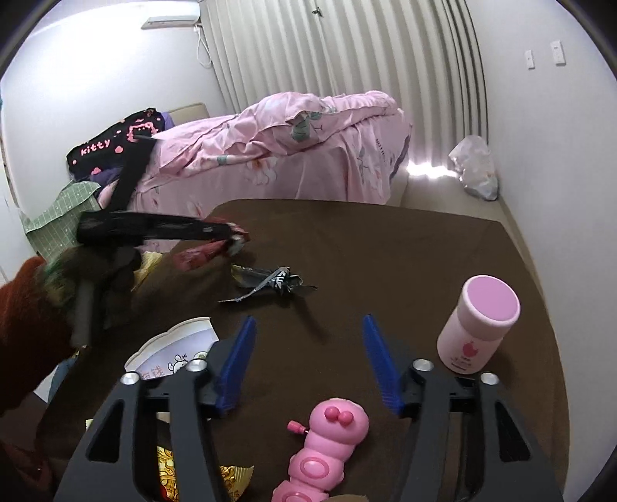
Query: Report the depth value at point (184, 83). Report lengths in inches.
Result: About 71.3 in from the camera.
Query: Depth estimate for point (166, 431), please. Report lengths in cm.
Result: I'd estimate 12.8 cm.
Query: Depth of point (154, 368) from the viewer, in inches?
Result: About 6.0 in from the camera.
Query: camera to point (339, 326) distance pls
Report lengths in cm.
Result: 20.8 cm or so.
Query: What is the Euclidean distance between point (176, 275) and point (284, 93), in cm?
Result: Best guess: 39.9 cm.
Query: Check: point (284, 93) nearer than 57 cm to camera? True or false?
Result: True
